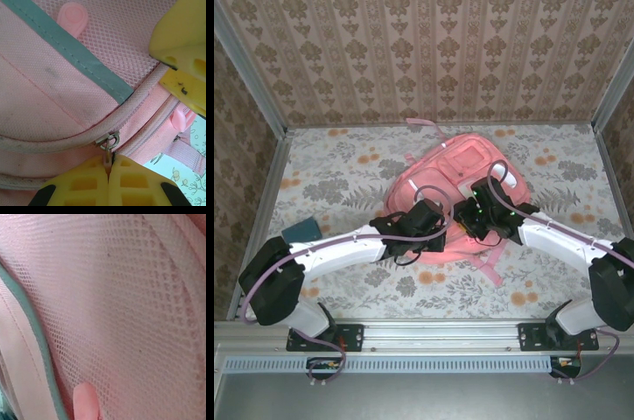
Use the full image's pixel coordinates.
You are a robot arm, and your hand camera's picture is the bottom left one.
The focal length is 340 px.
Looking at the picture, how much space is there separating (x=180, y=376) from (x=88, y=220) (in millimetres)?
49

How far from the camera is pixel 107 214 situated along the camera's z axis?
0.291ft

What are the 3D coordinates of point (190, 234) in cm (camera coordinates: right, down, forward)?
(1.9, -1.8, 7.5)

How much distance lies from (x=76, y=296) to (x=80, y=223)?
0.071 ft

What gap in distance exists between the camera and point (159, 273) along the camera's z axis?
0.076m

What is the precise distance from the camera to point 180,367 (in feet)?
0.242

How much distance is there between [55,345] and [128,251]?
0.180 feet

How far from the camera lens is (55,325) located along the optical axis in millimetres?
124

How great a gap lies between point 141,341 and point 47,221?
5.4cm

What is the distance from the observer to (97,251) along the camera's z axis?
0.095m

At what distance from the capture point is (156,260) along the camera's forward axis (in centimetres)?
7.7

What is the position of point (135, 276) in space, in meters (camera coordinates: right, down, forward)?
(0.008, -0.010, 0.083)

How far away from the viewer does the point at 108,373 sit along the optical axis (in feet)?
0.325

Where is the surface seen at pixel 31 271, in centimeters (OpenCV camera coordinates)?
(-2.5, -1.6, 13.1)

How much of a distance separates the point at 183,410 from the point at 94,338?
0.038 meters

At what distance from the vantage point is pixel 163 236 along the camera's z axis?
7.6cm

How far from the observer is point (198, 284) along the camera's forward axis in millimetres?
70

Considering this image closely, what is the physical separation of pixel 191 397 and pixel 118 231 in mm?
44
